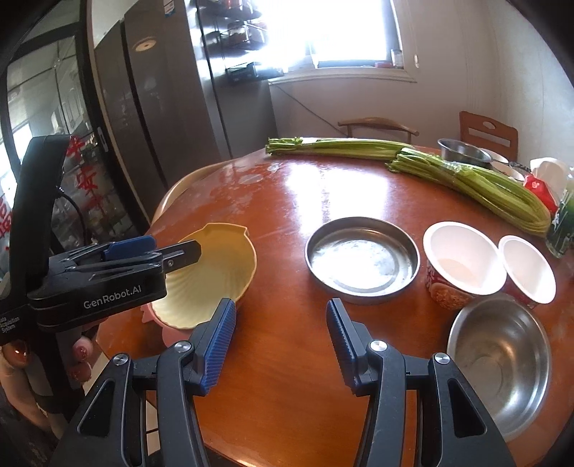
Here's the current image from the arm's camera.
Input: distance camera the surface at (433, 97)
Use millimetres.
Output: 856 mm
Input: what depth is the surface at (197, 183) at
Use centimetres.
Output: 55.1 cm
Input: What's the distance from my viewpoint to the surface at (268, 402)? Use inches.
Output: 6.1 in
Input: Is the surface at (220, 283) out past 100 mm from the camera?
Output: yes
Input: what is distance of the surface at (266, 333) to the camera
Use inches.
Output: 8.3 in
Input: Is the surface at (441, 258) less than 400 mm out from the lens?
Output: yes
